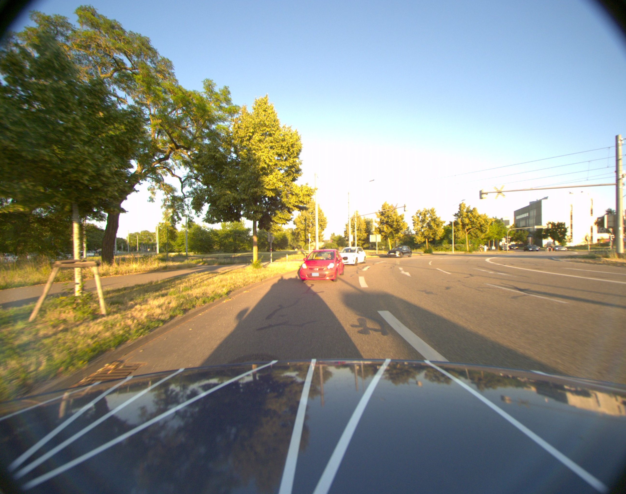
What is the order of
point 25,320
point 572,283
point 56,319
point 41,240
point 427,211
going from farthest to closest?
point 427,211 → point 41,240 → point 572,283 → point 25,320 → point 56,319

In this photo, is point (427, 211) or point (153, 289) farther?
point (427, 211)

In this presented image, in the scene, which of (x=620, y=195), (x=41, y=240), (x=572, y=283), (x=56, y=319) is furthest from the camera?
(x=41, y=240)

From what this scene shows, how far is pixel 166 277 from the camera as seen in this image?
1234 centimetres

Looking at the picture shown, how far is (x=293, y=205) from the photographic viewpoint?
46.2 feet

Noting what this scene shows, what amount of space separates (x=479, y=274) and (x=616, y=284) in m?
4.14

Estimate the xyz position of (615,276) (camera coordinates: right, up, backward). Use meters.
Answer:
(13.20, -1.18, -9.62)

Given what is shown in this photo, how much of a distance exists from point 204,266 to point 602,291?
22.6 metres

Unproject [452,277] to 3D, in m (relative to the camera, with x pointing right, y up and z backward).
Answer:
(6.88, -1.37, -10.91)

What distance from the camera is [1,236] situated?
17.3 metres

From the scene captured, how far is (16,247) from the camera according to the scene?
1770cm

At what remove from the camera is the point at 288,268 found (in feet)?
54.7

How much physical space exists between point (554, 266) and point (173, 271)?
24.8 meters

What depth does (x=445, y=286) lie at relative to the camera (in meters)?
8.65

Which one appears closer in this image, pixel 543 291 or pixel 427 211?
pixel 543 291

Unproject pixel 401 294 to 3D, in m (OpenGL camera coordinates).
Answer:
(3.01, -1.55, -7.61)

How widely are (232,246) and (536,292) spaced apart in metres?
58.1

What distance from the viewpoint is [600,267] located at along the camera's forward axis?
12.5 m

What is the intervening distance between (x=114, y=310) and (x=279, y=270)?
9.66 m

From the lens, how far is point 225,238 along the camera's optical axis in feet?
187

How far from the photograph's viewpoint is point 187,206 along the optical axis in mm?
16867

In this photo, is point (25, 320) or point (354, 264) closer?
point (25, 320)

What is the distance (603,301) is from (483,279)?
3.97 m
